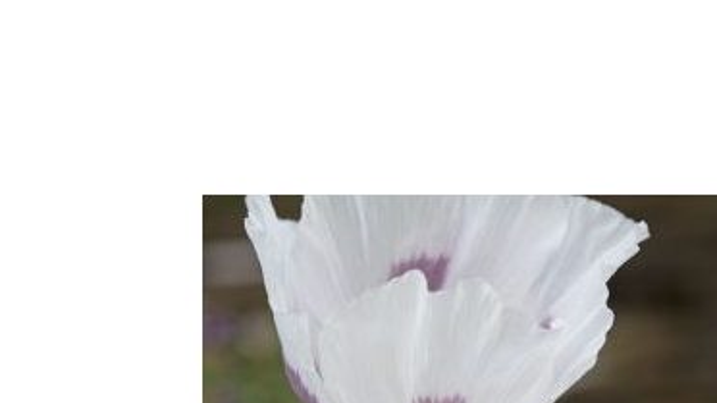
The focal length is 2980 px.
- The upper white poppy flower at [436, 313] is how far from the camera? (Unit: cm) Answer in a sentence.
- Its depth is about 70.4 cm.
